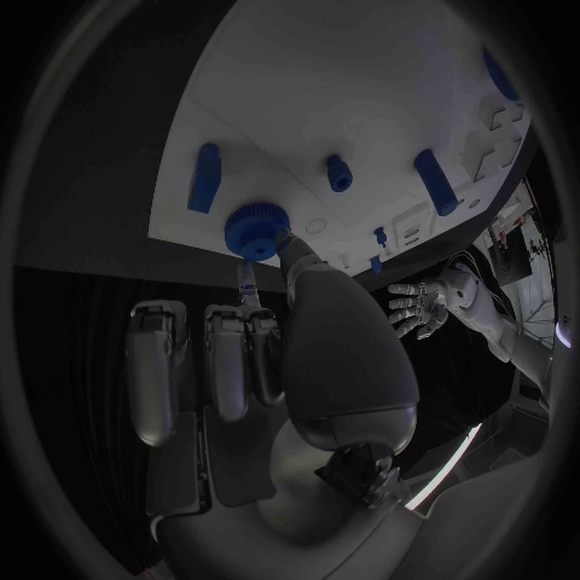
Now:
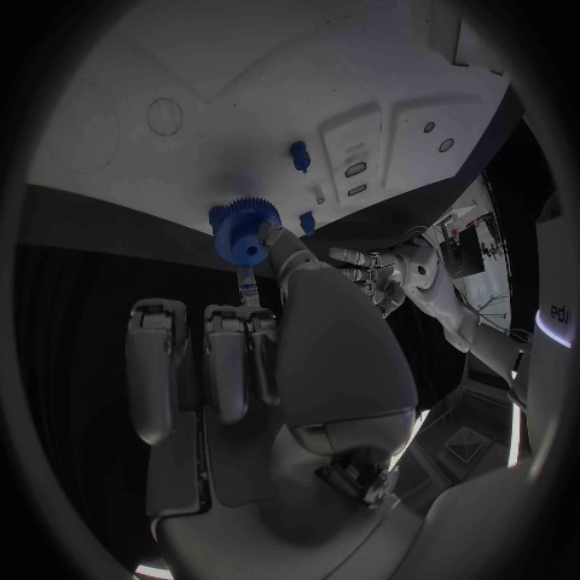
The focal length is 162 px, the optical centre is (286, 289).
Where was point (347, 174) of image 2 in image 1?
[405, 236]
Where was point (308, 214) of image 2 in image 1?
[376, 257]
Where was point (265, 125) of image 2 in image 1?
[364, 224]
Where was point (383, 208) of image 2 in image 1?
[430, 242]
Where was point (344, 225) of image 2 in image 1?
[400, 257]
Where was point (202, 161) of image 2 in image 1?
[325, 242]
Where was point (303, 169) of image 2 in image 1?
[383, 245]
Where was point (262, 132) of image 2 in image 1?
[362, 227]
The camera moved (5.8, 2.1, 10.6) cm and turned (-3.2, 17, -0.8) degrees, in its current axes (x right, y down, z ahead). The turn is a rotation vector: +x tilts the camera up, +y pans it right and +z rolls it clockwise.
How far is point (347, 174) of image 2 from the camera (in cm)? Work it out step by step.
Match in image 1: (405, 236)
Lens distortion: too large to triangulate
Estimated depth ≈ 15.4 cm
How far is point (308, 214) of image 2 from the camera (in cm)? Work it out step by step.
Match in image 1: (376, 257)
Lens distortion: too large to triangulate
Estimated depth ≈ 22.4 cm
